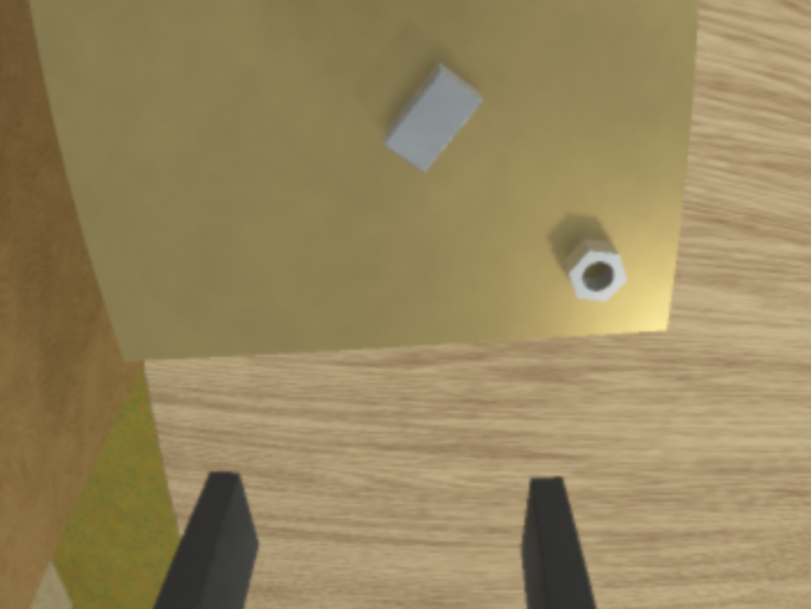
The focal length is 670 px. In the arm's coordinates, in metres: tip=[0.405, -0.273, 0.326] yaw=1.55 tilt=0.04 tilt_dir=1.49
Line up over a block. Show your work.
Block: at (432, 117)
Spot straight below the gripper: (402, 126)
Error right in the picture ≈ 0.016 m
Error up in the picture ≈ 0.004 m
Picture right, in the arm's axes = (cos(yaw), sin(yaw)) = (cos(1.55), sin(1.55)) = (0.021, 1.000)
Picture up, in the arm's axes = (-sin(yaw), cos(yaw)) = (-1.000, 0.021)
Move = error right × picture right + error up × picture up = 0.016 × (0.021, 1.000) + 0.004 × (-1.000, 0.021) = (-0.004, 0.016) m
New position = tip + move = (0.405, -0.273) + (-0.004, 0.016) = (0.401, -0.257) m
Length of the move = √((-0.004)² + 0.016²) = 0.016 m
Lined up before moving (within 0.02 m)? 0.016 < 0.02, so yes
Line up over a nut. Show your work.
Nut: at (602, 281)
Spot straight below the gripper: (402, 126)
Error right in the picture ≈ 0.120 m
Error up in the picture ≈ -0.101 m
Picture right, in the arm's axes = (cos(yaw), sin(yaw)) = (cos(1.55), sin(1.55)) = (0.021, 1.000)
Picture up, in the arm's axes = (-sin(yaw), cos(yaw)) = (-1.000, 0.021)
Move = error right × picture right + error up × picture up = 0.120 × (0.021, 1.000) + (-0.101) × (-1.000, 0.021) = (0.104, 0.118) m
New position = tip + move = (0.405, -0.273) + (0.104, 0.118) = (0.509, -0.155) m
Length of the move = √(0.104² + 0.118²) = 0.157 m
Lined up before moving (within 0.02 m)? 0.157 ≥ 0.02, so no
